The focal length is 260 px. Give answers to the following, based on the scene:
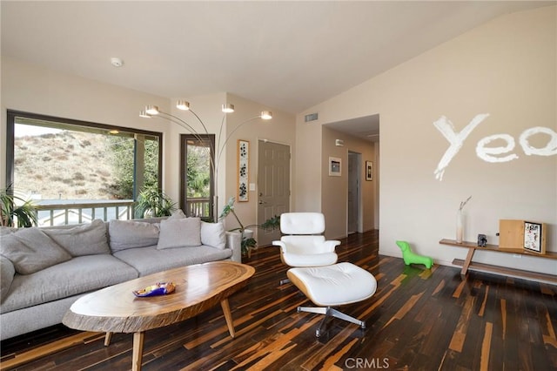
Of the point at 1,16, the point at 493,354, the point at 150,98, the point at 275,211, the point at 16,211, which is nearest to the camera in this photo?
the point at 493,354

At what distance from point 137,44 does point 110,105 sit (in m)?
1.33

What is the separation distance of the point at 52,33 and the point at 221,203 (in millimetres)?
2909

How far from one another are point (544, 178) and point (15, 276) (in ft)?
18.4

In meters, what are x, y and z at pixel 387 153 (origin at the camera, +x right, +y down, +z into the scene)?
(1.90, -0.55, 4.45)

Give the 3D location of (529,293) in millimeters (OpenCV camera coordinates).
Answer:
(2885, 1235, 2936)

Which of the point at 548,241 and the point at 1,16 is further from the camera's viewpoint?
the point at 548,241

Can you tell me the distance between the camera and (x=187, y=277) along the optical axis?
2.13 m

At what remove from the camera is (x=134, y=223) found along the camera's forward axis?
3.12 m

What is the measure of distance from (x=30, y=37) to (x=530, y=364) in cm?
524

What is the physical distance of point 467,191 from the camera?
371cm

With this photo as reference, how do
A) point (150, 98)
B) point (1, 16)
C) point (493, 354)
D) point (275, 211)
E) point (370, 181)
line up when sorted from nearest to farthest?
point (493, 354)
point (1, 16)
point (150, 98)
point (275, 211)
point (370, 181)

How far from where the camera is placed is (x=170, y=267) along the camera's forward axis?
265cm

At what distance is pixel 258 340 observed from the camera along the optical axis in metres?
1.97

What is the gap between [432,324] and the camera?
7.27 feet

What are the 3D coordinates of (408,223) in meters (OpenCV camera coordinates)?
(2.16, 0.63, 4.25)

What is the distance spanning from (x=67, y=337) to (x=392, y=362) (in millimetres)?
2442

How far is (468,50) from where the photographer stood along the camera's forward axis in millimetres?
3658

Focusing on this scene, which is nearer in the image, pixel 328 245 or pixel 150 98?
pixel 328 245

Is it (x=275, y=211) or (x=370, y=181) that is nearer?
(x=275, y=211)

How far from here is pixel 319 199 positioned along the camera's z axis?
529 cm

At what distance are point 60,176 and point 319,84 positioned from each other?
165 inches

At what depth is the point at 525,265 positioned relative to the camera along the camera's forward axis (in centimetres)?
334
